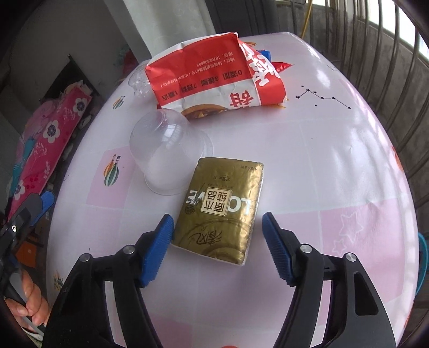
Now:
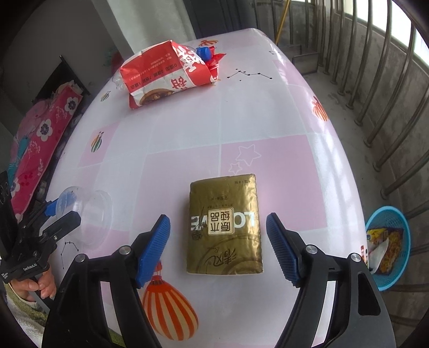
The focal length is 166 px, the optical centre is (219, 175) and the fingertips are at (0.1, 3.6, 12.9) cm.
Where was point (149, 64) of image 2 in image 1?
[194, 66]
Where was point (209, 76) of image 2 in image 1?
[283, 95]
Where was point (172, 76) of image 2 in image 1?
[232, 88]
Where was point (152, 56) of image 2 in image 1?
[201, 53]
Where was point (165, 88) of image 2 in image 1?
[218, 104]
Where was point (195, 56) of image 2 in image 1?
[267, 63]
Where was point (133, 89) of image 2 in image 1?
[166, 100]
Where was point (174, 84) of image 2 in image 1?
[234, 101]
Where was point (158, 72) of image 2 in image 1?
[210, 80]
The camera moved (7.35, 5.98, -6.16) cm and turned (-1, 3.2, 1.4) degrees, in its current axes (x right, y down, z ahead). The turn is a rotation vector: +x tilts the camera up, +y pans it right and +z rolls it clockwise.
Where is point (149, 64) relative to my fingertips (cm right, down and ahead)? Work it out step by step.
Same point in image 1: (194, 66)
Lens distortion: too large to triangulate
Depth by eye ≈ 19.8 cm
Right of the camera ≈ -10.9 cm
Down from the camera ≈ -17.4 cm
Offset = (right, down, depth) - fingertips = (-10.9, -17.4, 19.8) - (0.1, 3.6, 12.9) = (-11.0, -21.0, 6.9) cm
Between the fingers? no
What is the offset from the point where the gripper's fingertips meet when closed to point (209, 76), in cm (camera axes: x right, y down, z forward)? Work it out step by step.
Same point in image 1: (283, 95)
Lens distortion: too large to triangulate
Depth by eye ≈ 21.6 cm
Right of the camera ≈ -1.5 cm
Down from the camera ≈ -15.0 cm
Offset = (right, down, depth) - fingertips = (-1.5, -15.0, 21.6) - (0.1, 3.6, 12.9) = (-1.6, -18.6, 8.7) cm
Between the fingers? no
